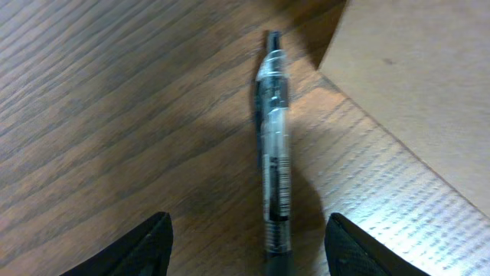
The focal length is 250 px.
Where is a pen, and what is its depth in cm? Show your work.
Pixel: (273, 153)
Endpoints: (258, 153), (289, 153)
Size in the image = 289 - 258 = 31 px
True size ≈ 1.3 cm
Distance = focal length × true size / size in the image = 250 × 1.3 / 31 = 10.5 cm
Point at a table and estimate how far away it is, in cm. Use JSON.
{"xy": [115, 115], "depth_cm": 11.6}
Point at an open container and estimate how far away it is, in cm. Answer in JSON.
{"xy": [414, 84], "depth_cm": 6.7}
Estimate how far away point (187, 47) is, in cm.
11.5
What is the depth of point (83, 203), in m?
0.113
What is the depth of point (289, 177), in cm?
10.5
